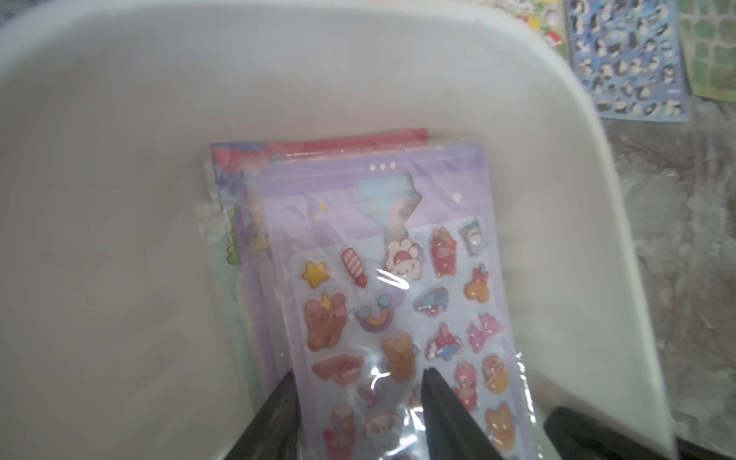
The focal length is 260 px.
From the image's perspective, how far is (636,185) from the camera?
168 millimetres

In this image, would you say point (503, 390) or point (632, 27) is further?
point (632, 27)

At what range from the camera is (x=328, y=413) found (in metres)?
0.090

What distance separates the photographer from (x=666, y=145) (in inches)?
6.90

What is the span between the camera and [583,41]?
6.41 inches

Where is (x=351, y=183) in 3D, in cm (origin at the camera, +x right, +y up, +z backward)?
(-0.4, 1.8, -9.6)

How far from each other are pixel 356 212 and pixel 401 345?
0.050 meters

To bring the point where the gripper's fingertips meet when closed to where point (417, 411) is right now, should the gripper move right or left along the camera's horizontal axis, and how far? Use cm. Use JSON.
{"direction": "right", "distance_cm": 2.0}

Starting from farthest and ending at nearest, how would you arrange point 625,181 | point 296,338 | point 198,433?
1. point 625,181
2. point 198,433
3. point 296,338

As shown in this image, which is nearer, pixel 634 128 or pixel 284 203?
pixel 284 203

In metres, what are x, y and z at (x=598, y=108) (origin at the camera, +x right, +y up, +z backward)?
(0.150, 0.075, -0.164)

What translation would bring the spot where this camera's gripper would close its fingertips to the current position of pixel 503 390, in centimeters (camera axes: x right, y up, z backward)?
(5.7, -0.9, -0.9)

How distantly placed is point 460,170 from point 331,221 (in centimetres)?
5.5

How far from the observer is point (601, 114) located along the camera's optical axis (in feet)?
0.539

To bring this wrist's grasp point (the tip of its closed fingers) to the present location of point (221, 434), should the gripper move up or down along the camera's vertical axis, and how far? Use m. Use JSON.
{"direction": "down", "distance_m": 0.031}

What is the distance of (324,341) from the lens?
0.091 meters

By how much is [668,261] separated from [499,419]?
0.171 meters

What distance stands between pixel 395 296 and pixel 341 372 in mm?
31

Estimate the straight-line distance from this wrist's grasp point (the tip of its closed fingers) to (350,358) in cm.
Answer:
1.0

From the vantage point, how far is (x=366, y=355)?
0.307 feet

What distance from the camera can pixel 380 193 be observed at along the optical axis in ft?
0.320

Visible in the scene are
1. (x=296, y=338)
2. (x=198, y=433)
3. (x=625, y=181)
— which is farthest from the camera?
(x=625, y=181)

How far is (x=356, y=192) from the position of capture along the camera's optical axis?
3.78 inches

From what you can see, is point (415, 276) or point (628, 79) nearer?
point (415, 276)

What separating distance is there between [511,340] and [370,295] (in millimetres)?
63

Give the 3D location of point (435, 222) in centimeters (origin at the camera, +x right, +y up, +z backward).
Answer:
(2.9, 0.4, -10.1)

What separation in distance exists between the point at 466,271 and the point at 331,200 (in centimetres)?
6.0
